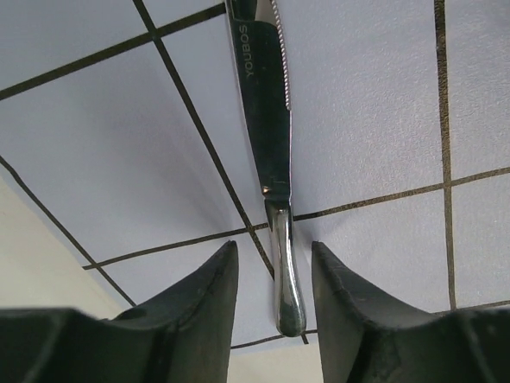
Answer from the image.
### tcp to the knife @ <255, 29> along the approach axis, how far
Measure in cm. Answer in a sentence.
Along the gripper's pointing direction, the knife @ <255, 29> lies ahead of the fingertips by 2.4 cm.

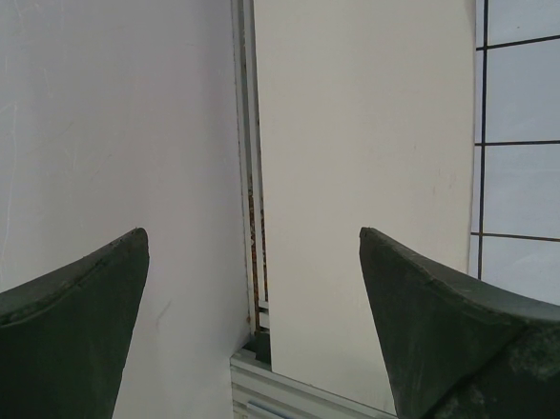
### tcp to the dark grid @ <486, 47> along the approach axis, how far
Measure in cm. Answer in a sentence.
Along the gripper's pointing direction, the dark grid @ <486, 47> lies ahead of the fingertips by 21.6 cm.

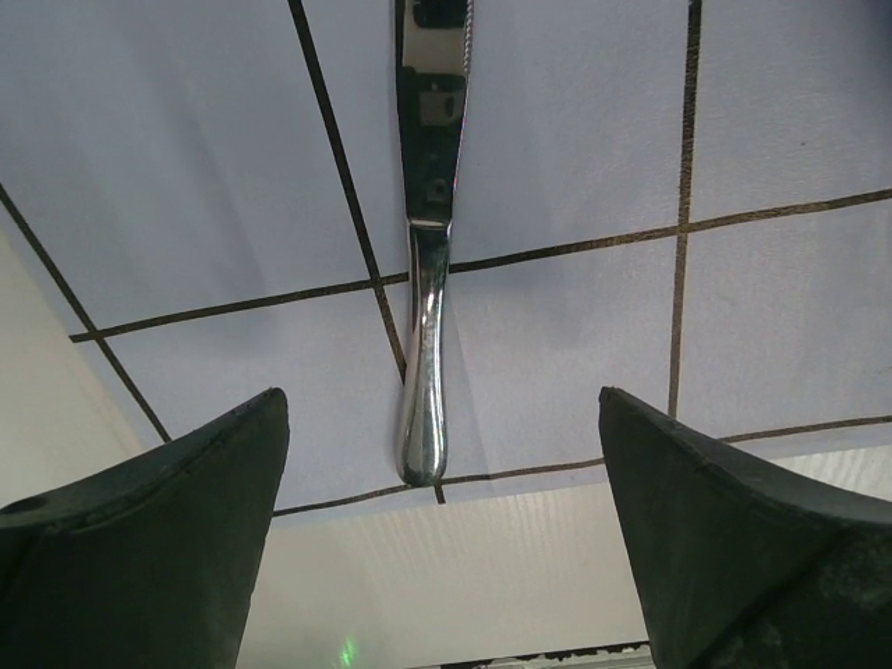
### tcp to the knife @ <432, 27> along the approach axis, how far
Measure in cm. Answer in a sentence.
Along the gripper's pointing direction, the knife @ <432, 27> lies ahead of the fingertips by 4.2 cm.

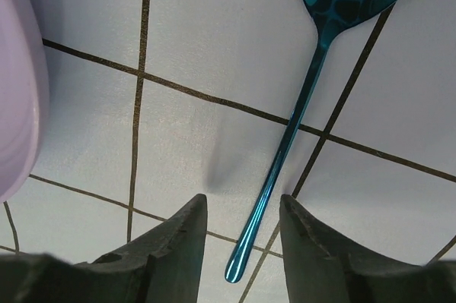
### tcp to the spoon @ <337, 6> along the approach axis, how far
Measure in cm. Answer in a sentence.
Along the gripper's pointing direction, the spoon @ <337, 6> lies ahead of the fingertips by 2.2 cm.

